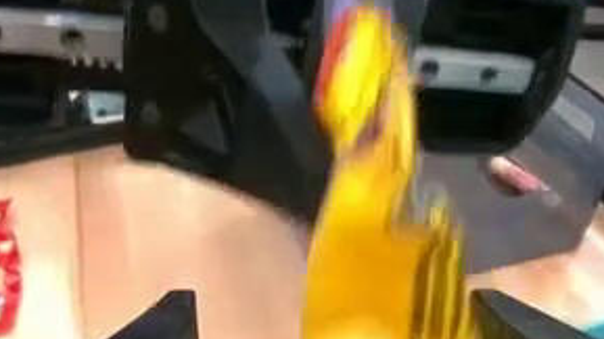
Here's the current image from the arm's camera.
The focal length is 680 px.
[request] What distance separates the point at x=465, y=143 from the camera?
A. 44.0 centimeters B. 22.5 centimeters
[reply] B.
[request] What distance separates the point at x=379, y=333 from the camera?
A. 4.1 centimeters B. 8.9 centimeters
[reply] B.
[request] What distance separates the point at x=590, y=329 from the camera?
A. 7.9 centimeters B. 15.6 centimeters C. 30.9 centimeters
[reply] C.
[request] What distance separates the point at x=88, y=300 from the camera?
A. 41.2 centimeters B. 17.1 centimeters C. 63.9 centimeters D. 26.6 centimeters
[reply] A.
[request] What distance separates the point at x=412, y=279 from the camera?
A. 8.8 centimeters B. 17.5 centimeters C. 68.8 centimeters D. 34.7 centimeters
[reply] A.
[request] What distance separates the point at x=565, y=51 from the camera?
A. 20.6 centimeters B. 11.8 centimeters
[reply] A.
